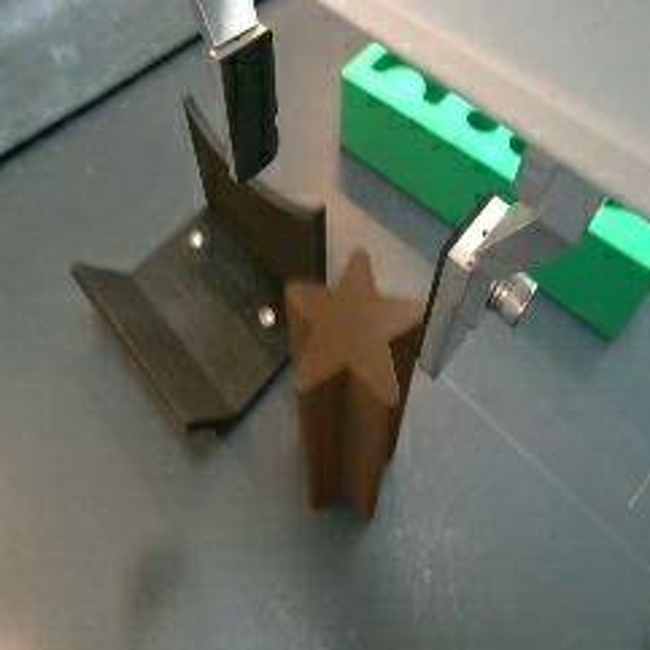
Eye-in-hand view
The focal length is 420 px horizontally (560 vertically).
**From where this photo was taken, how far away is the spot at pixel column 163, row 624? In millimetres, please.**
202 mm

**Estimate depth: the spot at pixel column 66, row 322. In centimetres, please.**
28.1 cm

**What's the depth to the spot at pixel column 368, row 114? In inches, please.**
12.6 in

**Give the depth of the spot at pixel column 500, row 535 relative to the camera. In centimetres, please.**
21.8 cm

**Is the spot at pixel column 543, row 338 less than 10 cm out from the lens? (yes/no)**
No

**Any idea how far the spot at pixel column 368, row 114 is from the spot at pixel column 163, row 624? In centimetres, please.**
28.1 cm

